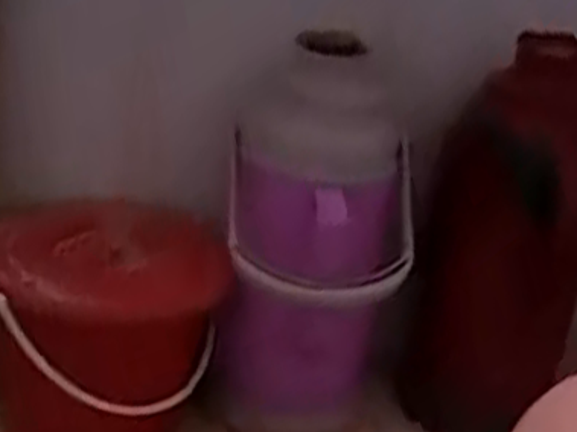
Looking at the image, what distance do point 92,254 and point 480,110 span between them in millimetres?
372

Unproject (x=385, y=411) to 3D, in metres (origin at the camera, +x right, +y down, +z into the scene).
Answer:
(0.095, 0.191, 1.049)

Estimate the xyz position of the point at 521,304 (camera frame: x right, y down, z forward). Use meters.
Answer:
(0.222, 0.085, 1.033)

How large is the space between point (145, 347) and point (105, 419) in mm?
76

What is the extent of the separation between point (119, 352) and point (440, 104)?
36.2 centimetres

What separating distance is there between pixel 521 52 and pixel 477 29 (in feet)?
0.164

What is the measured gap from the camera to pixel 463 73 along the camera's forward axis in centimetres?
96.5

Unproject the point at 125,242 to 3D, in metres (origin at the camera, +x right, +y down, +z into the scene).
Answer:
(-0.147, 0.024, 0.960)

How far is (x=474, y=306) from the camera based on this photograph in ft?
3.363

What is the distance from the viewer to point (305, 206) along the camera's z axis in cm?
96.2

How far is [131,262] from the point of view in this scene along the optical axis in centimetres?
95.9

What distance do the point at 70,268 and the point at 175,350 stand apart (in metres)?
0.160

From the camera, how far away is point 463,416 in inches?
41.25

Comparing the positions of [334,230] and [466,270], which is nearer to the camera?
[334,230]

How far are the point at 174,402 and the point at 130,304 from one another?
10.2 cm

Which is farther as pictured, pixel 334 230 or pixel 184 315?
pixel 184 315

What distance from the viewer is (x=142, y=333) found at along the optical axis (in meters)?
0.966

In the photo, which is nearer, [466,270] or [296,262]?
[296,262]

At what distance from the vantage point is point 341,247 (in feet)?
2.990

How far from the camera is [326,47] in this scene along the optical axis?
879mm

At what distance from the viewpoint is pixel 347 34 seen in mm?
898
